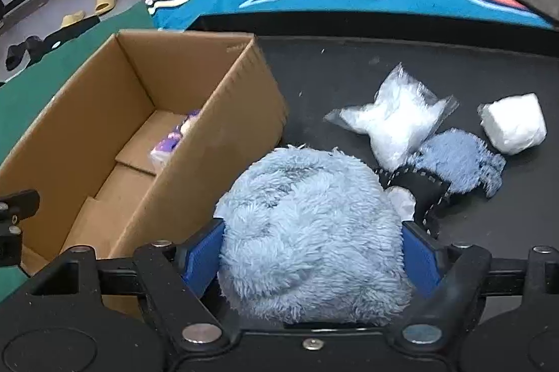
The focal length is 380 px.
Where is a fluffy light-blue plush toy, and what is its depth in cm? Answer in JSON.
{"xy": [310, 235], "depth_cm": 11.5}
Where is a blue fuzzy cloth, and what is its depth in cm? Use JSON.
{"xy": [459, 160], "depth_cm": 22.8}
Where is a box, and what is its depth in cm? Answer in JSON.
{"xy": [212, 125], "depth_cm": 20.1}
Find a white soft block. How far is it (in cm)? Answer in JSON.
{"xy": [513, 122], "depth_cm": 22.8}
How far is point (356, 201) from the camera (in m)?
0.123
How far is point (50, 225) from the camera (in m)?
0.240
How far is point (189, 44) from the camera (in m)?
0.259
